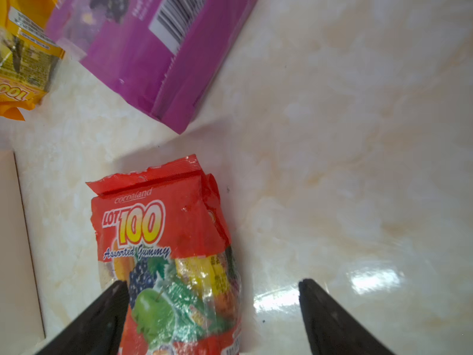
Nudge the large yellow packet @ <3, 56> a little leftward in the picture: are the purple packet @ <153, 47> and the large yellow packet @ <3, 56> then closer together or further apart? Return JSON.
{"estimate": "further apart"}
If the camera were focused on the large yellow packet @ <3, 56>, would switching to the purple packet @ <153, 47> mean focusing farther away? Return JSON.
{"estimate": "no"}
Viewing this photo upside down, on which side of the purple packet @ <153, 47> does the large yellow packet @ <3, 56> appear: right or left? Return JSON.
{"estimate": "right"}
